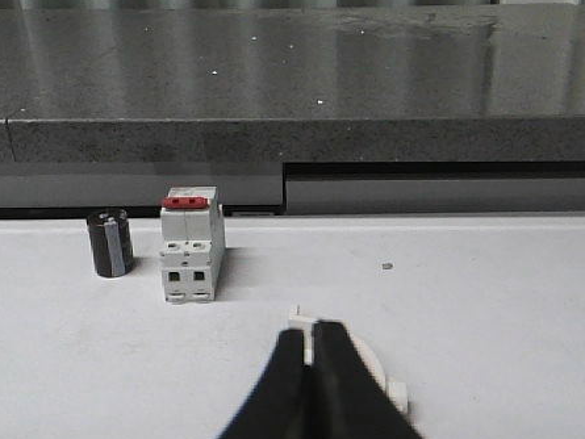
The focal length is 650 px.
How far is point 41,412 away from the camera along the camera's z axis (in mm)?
379

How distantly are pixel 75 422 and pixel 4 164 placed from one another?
0.960ft

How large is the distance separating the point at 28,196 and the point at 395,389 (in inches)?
15.38

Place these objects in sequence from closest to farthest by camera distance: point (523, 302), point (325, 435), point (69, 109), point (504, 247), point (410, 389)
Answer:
point (325, 435), point (410, 389), point (523, 302), point (504, 247), point (69, 109)

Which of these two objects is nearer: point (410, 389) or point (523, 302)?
point (410, 389)

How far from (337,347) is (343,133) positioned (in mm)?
442

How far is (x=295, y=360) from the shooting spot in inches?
3.87

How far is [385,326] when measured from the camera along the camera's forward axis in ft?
1.44

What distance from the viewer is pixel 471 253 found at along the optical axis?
1.706 ft

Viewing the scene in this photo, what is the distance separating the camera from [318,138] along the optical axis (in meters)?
0.54

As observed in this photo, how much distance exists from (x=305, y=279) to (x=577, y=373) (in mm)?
197

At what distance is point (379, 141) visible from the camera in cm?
53.5

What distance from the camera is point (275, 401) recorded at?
0.09 m

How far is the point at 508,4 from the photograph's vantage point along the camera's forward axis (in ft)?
3.26

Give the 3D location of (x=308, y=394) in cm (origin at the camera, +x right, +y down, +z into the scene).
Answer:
(0.2, 2.4, 9.1)

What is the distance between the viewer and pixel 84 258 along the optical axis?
531mm

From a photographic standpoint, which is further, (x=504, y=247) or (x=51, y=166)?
(x=51, y=166)

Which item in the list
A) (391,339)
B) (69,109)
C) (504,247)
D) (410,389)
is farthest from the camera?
(69,109)

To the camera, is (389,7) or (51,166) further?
(389,7)

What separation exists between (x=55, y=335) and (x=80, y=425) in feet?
0.30

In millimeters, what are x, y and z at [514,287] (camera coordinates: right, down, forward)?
(163, 50, 474)

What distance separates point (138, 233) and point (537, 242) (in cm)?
33.6

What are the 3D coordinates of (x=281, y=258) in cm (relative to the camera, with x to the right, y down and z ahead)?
(-0.8, 3.1, 52.2)
